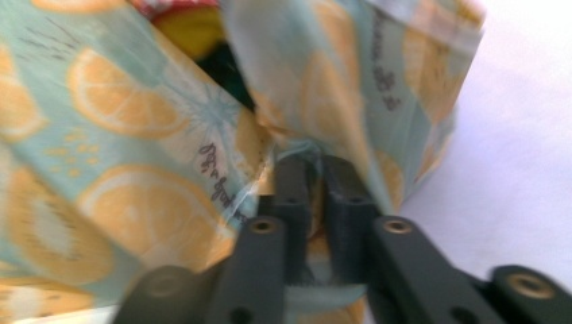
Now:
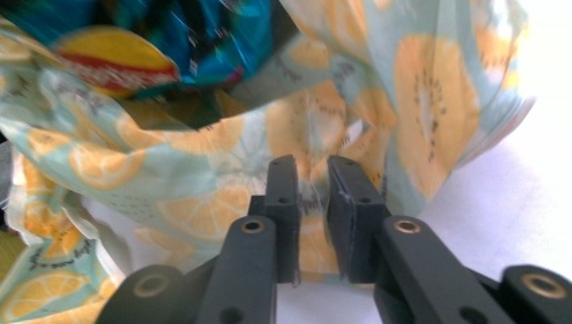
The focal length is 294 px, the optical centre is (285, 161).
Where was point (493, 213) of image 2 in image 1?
[478, 207]
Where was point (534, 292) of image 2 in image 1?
on the gripper
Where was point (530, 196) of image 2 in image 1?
[519, 187]
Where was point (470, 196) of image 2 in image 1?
[453, 186]
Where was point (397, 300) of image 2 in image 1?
on the gripper
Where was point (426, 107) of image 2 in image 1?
moved
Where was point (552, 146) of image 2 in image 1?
[544, 130]
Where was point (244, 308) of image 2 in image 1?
on the gripper
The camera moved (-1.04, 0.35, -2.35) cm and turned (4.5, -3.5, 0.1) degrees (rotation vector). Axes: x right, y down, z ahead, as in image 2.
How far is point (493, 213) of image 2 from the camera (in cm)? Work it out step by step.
Match in image 1: (478, 207)
Lens distortion: small
Corrected for the turn = (478, 207) rotated by (-4.5, 3.5, -0.1) degrees = (508, 233)
Disparity in y = 233 − 213 = 20 px
Pixels from centre = 233 − 161 = 72 px
Depth = (focal length × move down − pixels from centre × move ahead) ÷ disparity = (294 × 0.35 − 72 × (-2.35)) ÷ 20 = (102.9 − (-169.2)) ÷ 20 = 272.1 ÷ 20 = 13.6 cm
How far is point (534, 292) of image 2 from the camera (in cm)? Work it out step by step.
Match in image 1: it moves with the camera, so can't triangulate
Estimated depth ≈ 5.2 cm
